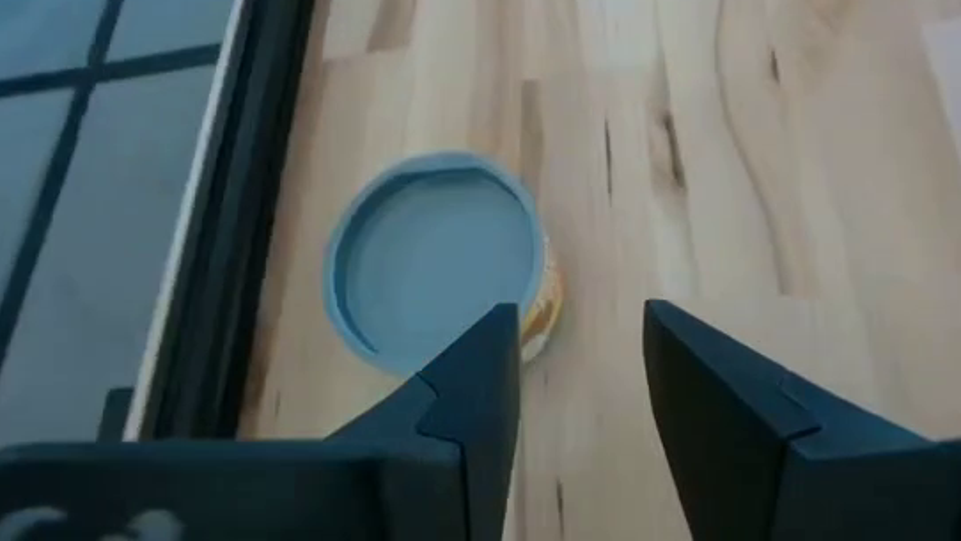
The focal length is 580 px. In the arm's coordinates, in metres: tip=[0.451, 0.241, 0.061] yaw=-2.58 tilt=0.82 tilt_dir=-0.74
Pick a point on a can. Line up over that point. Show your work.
Can: at (440, 249)
Going straight down, the gripper lands at: (624, 383)
Offset right in the picture ≈ -0.044 m
Offset up in the picture ≈ 0.033 m
Picture right, in the arm's axes = (cos(yaw), sin(yaw)) = (cos(-2.58), sin(-2.58)) = (-0.846, -0.533)
Picture up, in the arm's axes = (-sin(yaw), cos(yaw)) = (0.533, -0.846)
Move = offset right * picture right + offset up * picture up = -0.044 * (-0.846, -0.533) + 0.033 * (0.533, -0.846) = (0.055, -0.004) m
New position = tip + move = (0.451, 0.241) + (0.055, -0.004) = (0.506, 0.237) m
Distance to move = sqrt(0.055^2 + (-0.004)^2) = 0.055 m
Lined up before the move (within 0.02 m)? 0.055 >= 0.02, so no
